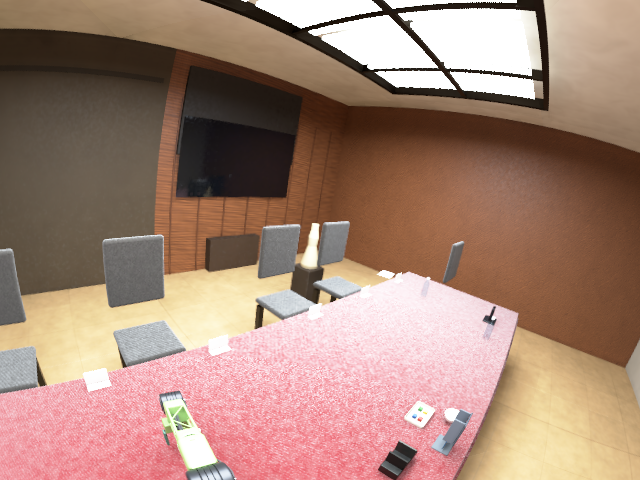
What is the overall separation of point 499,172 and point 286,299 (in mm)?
4001

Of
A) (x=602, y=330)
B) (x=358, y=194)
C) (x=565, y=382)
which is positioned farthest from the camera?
(x=358, y=194)

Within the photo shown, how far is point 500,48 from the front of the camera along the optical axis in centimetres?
165.8

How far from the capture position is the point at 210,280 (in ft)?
14.35

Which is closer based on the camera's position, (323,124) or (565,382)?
(565,382)

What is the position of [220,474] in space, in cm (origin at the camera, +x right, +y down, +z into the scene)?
(-25.0, 58.8, 55.5)

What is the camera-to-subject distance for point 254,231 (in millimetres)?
5342

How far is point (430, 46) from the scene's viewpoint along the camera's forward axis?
6.680 feet

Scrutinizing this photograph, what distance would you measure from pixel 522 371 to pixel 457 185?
10.727ft

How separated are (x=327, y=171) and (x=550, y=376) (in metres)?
5.62

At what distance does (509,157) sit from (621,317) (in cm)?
337.5

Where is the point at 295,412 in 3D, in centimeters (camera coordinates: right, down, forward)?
(-12.5, 88.2, 134.4)

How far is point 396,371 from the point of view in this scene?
5.884 ft

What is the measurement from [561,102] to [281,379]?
415.2 cm

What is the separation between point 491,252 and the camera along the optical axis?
453.0 centimetres

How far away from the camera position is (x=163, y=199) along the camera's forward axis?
388.3cm

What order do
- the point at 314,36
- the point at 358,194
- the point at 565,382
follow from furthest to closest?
the point at 358,194 → the point at 565,382 → the point at 314,36

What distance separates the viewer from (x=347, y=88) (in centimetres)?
477.8

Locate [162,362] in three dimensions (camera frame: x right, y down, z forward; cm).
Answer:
(-92.2, 71.7, 147.4)

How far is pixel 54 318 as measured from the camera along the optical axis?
7.856 ft

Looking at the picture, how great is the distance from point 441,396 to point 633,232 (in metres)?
4.43

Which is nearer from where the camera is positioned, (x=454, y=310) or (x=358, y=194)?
(x=454, y=310)

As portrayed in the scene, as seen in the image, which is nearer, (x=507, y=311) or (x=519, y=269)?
(x=507, y=311)
